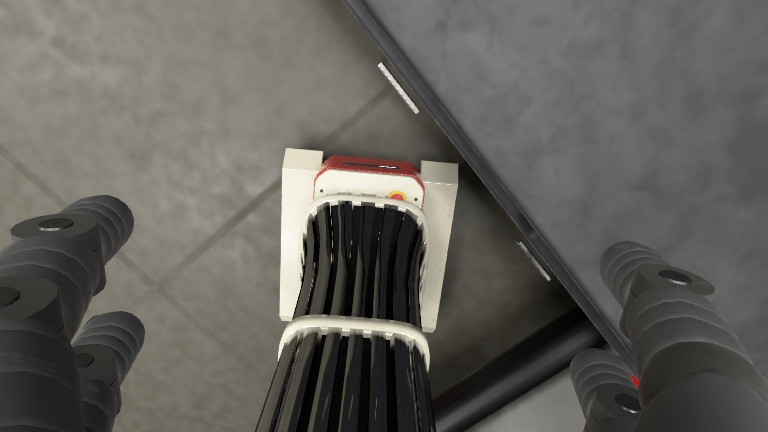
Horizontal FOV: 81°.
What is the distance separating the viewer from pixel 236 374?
1.592m

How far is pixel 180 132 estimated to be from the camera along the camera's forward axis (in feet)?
4.269

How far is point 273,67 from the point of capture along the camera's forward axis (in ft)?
4.072

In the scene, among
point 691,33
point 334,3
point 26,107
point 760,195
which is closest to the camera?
point 691,33

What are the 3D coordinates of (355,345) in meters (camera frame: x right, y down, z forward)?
(-0.045, 0.206, 0.709)

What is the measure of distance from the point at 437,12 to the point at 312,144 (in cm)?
93.3

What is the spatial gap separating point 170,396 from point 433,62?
1656 millimetres

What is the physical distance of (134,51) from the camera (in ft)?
4.023

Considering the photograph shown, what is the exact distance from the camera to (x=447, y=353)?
156.4 cm

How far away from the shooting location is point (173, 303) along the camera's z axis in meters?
1.493

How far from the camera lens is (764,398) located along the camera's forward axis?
0.066 meters

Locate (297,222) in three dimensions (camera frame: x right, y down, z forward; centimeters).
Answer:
(-24.4, 1.8, 125.8)

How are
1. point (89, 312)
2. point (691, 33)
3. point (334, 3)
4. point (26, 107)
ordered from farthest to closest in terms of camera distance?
point (89, 312) → point (26, 107) → point (334, 3) → point (691, 33)

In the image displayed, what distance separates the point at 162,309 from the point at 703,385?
1.665 meters

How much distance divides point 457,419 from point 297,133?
2.981 ft

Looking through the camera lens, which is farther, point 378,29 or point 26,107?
point 26,107

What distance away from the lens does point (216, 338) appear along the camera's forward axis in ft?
5.054

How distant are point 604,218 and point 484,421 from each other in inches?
34.38

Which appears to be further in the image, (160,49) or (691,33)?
(160,49)

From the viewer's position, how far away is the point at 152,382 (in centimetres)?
160.2

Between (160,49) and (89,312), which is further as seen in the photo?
(89,312)

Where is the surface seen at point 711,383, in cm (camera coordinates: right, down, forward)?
(4.8, 2.5, 6.5)

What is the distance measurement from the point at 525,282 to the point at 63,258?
1.496 metres
